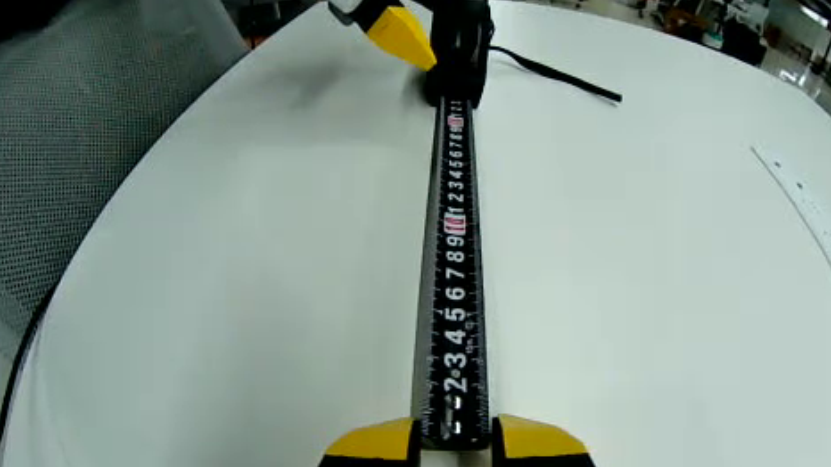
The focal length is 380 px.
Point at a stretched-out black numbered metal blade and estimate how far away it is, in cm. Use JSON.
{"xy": [452, 405], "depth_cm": 12.1}
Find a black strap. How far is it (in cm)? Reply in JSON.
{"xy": [528, 63], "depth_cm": 35.0}
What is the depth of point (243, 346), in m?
0.141
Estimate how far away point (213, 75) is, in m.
0.354
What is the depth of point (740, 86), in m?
0.481
